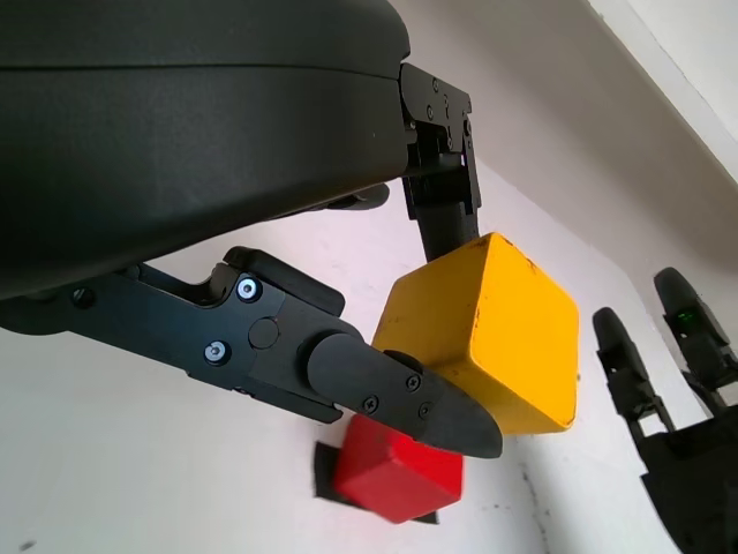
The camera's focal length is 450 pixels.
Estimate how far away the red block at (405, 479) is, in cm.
21.4
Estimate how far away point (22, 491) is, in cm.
14.9
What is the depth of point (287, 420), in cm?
22.1
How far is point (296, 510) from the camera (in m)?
0.20
